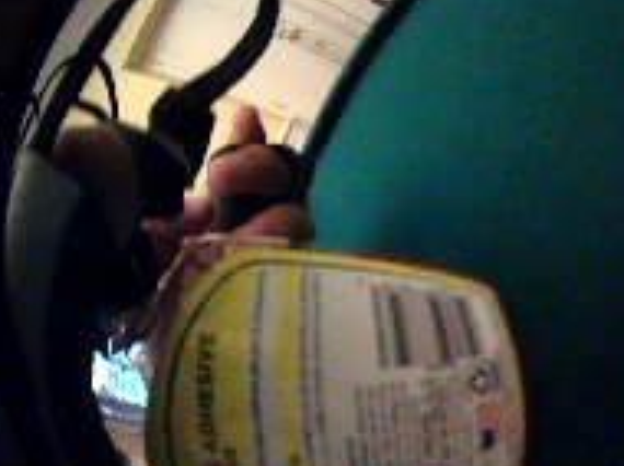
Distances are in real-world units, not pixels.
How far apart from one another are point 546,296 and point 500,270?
25 mm

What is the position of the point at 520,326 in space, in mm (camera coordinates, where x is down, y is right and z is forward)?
(36, 71, 72)

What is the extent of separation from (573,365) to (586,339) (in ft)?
0.033

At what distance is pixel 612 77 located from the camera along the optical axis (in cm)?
4.5

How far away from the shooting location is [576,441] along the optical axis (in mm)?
36

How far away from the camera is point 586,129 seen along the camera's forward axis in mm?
58

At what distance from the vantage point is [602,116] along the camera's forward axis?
0.051 meters

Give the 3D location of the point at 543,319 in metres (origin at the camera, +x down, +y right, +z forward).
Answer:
(0.032, 0.075, 0.063)

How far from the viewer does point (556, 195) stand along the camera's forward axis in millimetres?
69

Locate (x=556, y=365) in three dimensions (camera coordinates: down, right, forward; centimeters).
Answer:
(4.7, 7.3, 5.3)

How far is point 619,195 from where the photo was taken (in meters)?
0.043

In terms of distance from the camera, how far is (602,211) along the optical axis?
4.9 cm

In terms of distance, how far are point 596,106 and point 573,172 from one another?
33mm

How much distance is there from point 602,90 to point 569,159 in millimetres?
38

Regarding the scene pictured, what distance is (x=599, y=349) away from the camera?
0.133 feet

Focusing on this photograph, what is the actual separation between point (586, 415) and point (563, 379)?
0.62 inches

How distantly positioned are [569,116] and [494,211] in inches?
2.24

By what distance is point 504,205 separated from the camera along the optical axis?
0.094 meters
